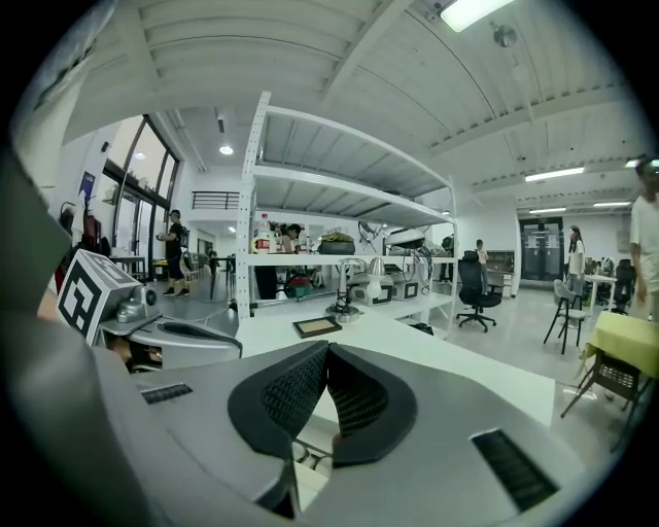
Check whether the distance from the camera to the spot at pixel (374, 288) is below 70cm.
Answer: Yep
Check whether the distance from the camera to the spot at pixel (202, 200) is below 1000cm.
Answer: Yep
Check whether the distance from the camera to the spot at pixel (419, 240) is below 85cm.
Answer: Nope
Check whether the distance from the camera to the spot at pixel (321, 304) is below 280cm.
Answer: Yep
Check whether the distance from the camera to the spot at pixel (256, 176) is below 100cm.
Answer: Yep
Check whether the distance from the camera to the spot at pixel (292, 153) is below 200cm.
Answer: Yep
